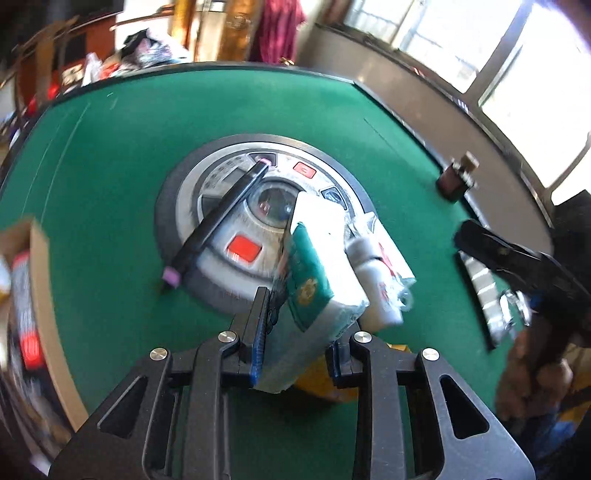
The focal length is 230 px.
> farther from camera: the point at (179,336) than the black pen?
no
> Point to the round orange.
not in frame
